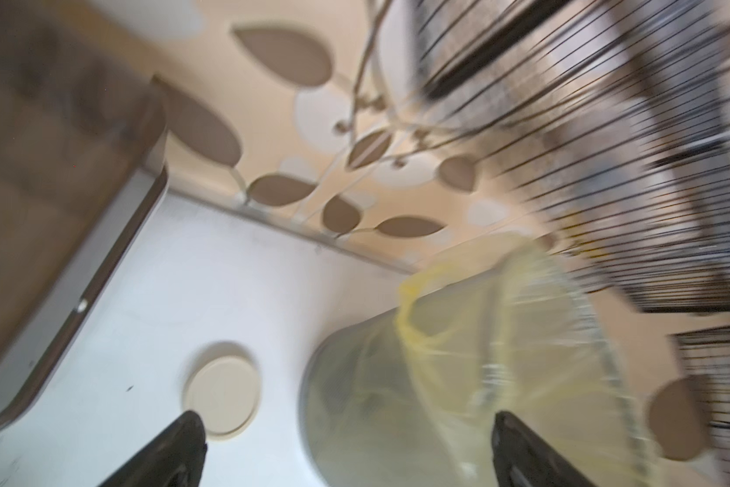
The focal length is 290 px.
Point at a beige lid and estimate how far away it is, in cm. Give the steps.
Pixel: (223, 388)
Edge pixels: (203, 366), (248, 423)
Size in pixels = sqrt((248 - 203)^2 + (423 - 366)^2) = 73 px
Real size ≈ 8.0 cm
Distance from the camera = focal length * real size / size in pixels = 290 * 8.0 / 73 = 31.8 cm
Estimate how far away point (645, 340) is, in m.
0.558
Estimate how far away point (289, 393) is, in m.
0.375
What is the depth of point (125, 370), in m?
0.284
